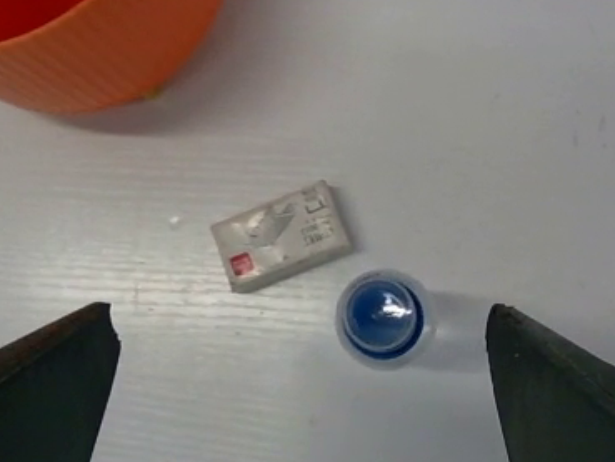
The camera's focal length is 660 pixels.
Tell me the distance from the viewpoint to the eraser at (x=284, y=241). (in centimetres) approximately 27.4 centimeters
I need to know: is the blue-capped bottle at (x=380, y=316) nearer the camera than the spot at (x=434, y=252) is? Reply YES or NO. YES
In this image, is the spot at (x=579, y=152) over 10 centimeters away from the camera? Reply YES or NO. YES
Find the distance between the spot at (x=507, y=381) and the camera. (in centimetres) approximately 13.0 centimeters
